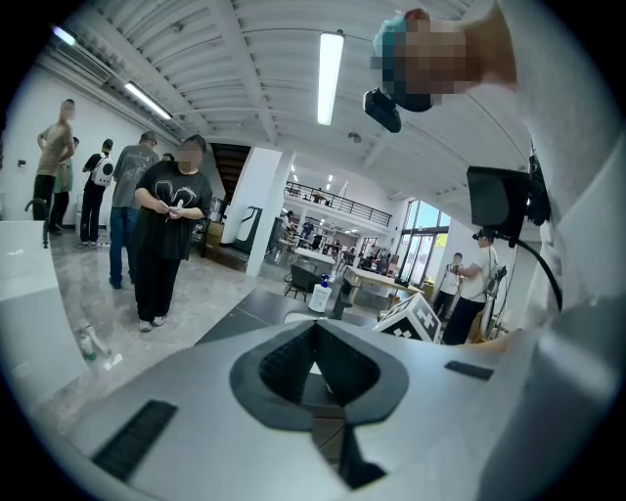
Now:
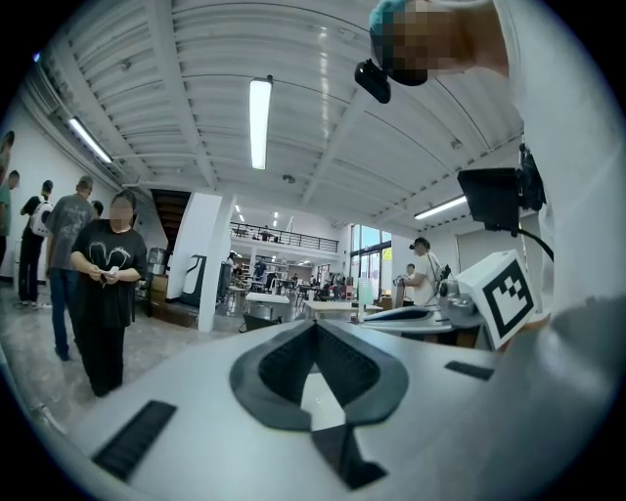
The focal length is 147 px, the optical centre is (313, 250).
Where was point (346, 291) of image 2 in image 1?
[388, 268]
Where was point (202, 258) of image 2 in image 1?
[258, 210]
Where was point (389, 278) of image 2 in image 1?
[437, 266]
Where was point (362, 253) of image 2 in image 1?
[414, 233]
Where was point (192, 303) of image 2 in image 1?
[243, 250]
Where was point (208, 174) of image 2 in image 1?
[270, 129]
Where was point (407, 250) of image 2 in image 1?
[467, 239]
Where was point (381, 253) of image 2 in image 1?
[435, 238]
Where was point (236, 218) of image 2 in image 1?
[290, 177]
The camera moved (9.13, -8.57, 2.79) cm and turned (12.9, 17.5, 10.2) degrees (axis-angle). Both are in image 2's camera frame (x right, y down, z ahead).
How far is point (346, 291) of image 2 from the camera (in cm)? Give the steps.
Same point in image 1: (388, 268)
Lens distortion: small
Corrected for the turn = (388, 268) rotated by (-12.9, -17.5, -10.2) degrees = (344, 290)
Parallax in x = 344 − 346 = -2 px, too small to triangulate
Estimated depth ≈ 451.6 cm
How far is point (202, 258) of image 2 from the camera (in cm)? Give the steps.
Same point in image 1: (258, 210)
Lens distortion: too large to triangulate
Estimated depth ≈ 246.5 cm
